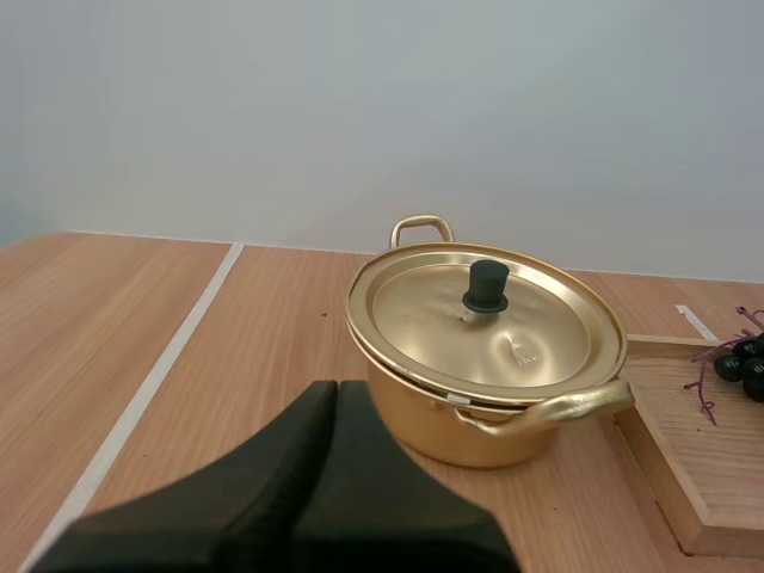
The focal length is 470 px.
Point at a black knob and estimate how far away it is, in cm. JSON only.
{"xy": [486, 288], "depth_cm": 27.3}
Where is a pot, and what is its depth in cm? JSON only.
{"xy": [491, 383], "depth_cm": 23.3}
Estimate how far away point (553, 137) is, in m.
0.427
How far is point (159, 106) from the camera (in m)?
0.420
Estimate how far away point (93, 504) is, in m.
0.234
